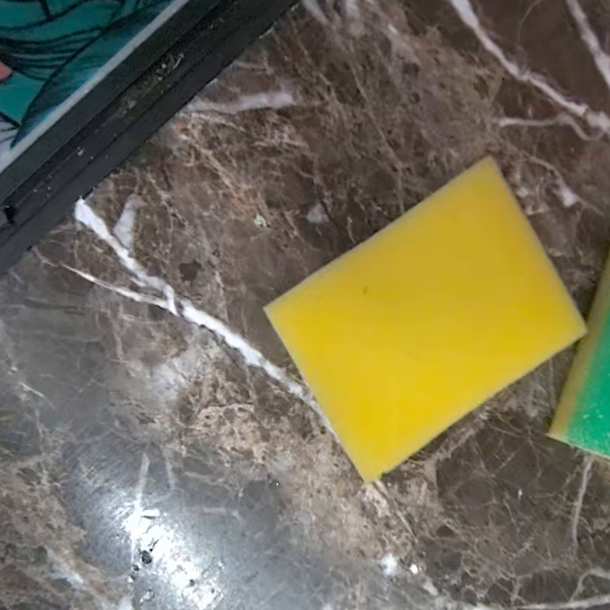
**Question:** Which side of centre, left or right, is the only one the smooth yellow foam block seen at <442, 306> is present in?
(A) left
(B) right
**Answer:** (B)

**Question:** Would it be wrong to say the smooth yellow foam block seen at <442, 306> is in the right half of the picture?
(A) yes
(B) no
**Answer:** (B)

